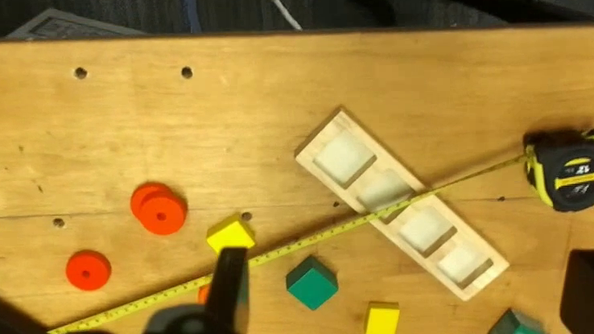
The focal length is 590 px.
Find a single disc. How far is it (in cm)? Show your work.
Pixel: (89, 270)
Endpoints: (65, 270), (110, 270)
Size in the image = 110 - 65 = 45 px
Physical size ≈ 3.9 cm
Distance from the camera = focal length × physical size / size in the image = 590 × 3.9 / 45 = 51.1 cm
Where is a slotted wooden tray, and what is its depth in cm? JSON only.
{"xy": [427, 229], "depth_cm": 51.6}
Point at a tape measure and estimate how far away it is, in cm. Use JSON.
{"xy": [573, 171], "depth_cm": 46.7}
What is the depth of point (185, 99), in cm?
46.1
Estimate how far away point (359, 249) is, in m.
0.525
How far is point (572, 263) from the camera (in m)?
0.158
